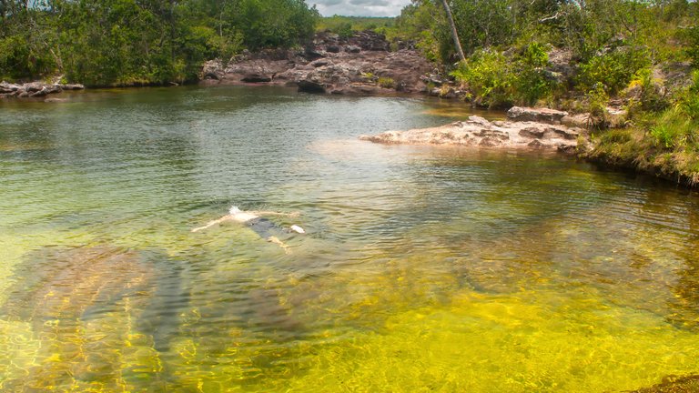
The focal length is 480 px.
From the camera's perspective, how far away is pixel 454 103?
1687 inches

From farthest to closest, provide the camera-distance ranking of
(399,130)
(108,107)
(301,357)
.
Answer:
1. (108,107)
2. (399,130)
3. (301,357)

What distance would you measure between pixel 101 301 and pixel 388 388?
506 centimetres

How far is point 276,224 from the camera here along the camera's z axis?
11.9 meters

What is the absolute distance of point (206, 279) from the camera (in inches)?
349

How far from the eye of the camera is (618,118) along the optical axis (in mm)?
20594

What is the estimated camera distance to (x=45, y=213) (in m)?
12.6

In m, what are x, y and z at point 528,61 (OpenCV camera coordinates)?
(12.73, -9.62, 33.94)

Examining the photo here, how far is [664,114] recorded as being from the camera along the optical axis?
17734 mm

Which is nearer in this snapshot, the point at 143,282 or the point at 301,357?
the point at 301,357

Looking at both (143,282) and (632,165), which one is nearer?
(143,282)

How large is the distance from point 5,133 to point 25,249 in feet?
63.9

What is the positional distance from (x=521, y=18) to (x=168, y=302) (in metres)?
53.1

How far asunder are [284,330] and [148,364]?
1.87 metres

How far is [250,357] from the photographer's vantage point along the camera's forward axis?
6.43 m

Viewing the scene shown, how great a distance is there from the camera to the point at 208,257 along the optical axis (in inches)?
389

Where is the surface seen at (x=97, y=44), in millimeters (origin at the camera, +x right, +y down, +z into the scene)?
(-30298, -18354, 57406)

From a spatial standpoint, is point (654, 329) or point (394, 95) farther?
point (394, 95)

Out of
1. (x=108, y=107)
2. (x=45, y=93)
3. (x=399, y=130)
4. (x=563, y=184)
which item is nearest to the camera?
(x=563, y=184)

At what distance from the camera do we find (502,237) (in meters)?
11.0

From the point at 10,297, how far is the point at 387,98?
141 feet

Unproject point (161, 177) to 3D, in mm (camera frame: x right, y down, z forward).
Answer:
(-6621, -657, 16797)

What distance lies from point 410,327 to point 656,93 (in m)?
18.7
